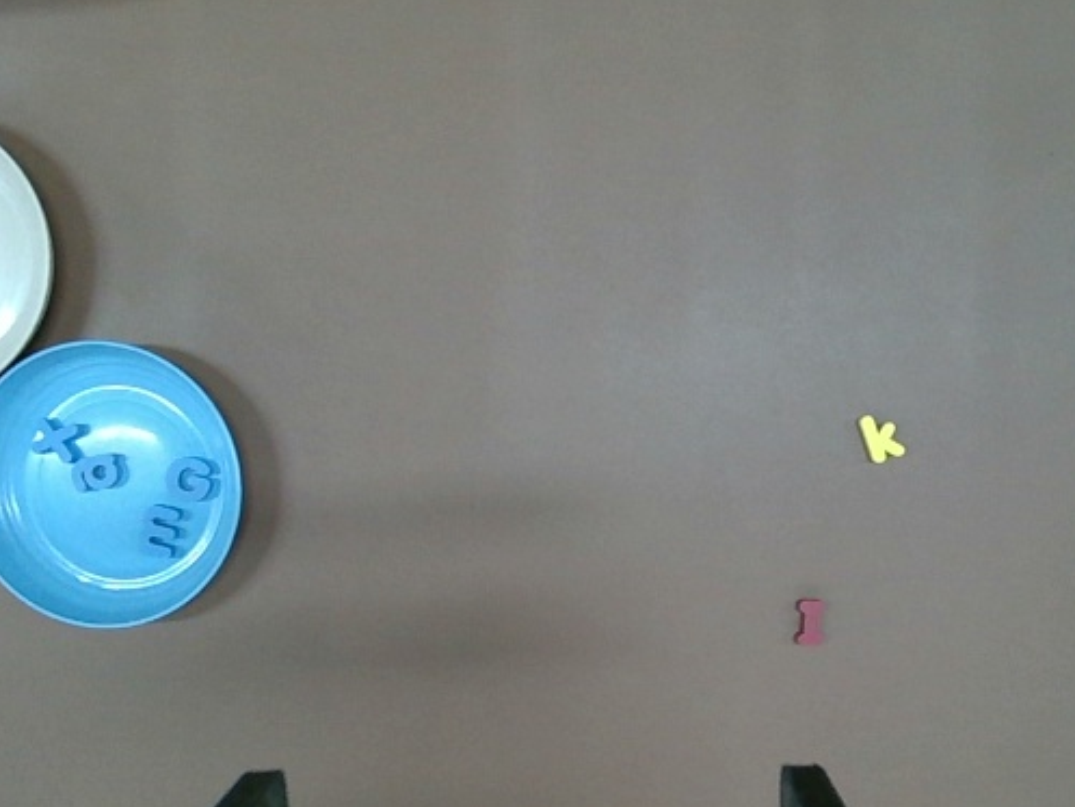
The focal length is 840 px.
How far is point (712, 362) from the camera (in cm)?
57.5
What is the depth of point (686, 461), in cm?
58.0
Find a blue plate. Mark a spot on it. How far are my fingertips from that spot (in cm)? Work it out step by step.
Where the fingertips would meet: at (535, 780), depth ~ 16.4 cm
Blue plate: at (98, 455), depth ~ 58.9 cm
Forward = object depth - fingertip depth = 58.9 - 16.4 = 42.5 cm
Right of the fingertips ~ -33.8 cm
Down from the fingertips ~ -7.4 cm
Total distance = sqrt(forward**2 + right**2 + down**2) = sqrt(42.5**2 + (-33.8)**2 + (-7.4)**2) = 54.8 cm
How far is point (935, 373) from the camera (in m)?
0.570
